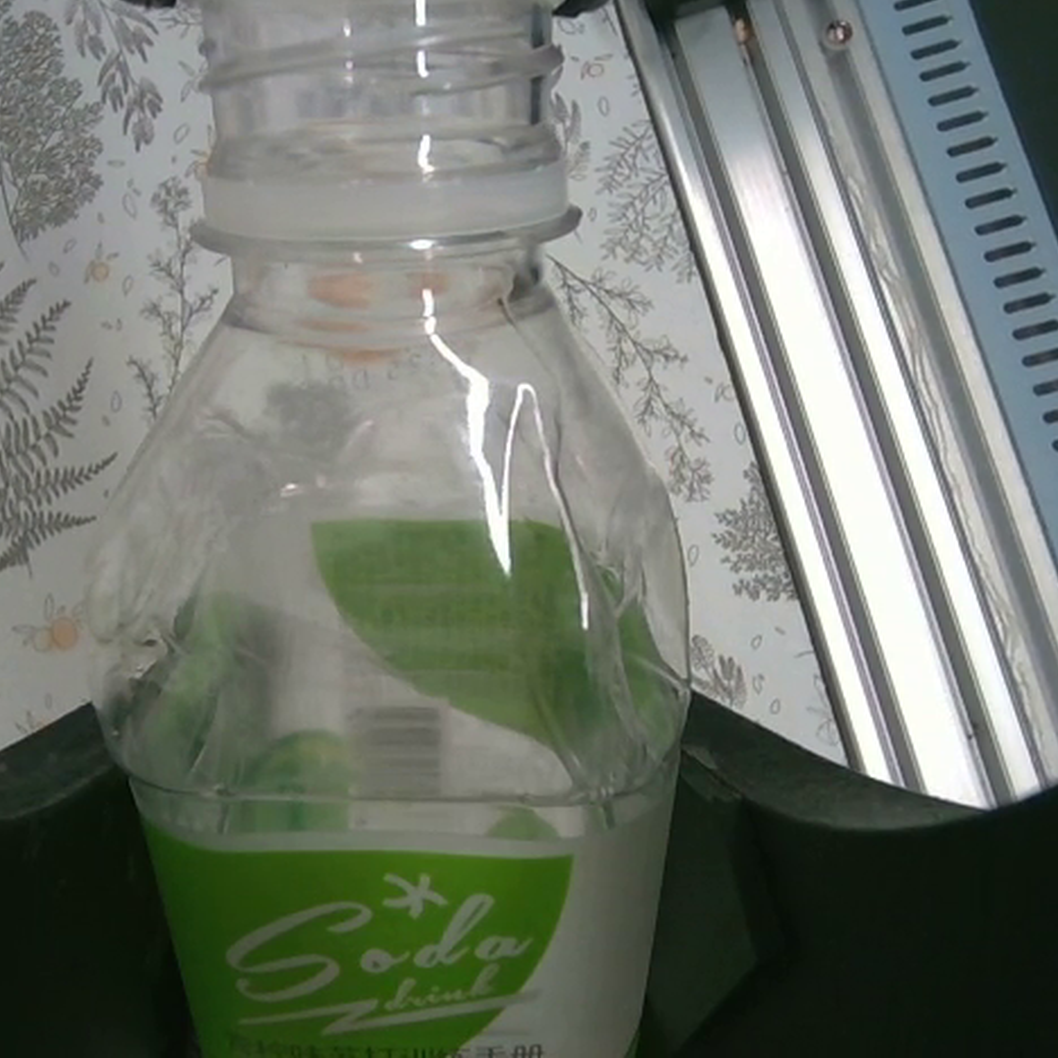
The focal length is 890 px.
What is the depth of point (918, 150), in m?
0.348
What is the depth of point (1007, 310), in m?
0.338
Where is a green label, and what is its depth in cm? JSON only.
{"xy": [317, 955], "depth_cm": 7.6}
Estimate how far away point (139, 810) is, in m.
0.080
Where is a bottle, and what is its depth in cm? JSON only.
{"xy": [387, 604], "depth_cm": 7.5}
